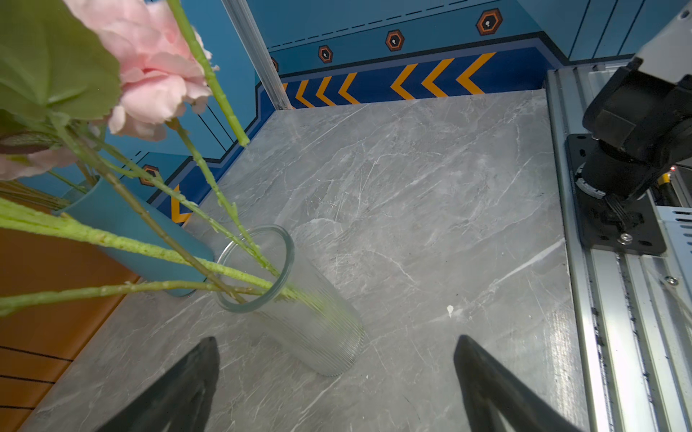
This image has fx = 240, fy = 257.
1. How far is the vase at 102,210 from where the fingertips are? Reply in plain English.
Around 38.5 cm to the vase at 102,210.
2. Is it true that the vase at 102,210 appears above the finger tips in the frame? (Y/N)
Y.
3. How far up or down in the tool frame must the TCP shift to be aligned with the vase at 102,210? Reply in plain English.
The gripper should go 5.5 cm down.
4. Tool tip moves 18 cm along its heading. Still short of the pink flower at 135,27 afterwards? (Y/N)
N
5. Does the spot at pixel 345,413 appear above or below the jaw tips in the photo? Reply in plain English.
The spot at pixel 345,413 appears below the jaw tips in the photo.
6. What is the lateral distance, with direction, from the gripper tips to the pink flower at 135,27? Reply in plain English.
Best guess: 9.0 cm to the left.
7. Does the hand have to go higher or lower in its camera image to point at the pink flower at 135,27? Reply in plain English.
It's up.
